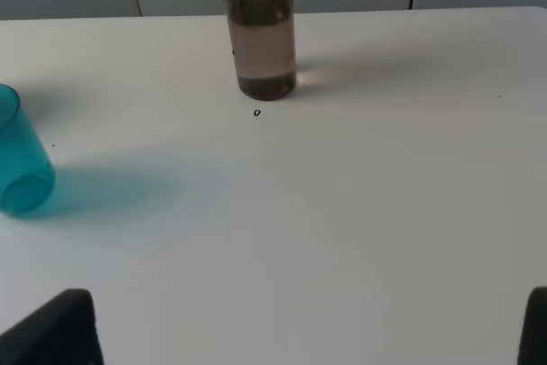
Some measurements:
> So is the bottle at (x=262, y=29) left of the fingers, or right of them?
left
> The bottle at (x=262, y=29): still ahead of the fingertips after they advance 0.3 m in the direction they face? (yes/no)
Yes
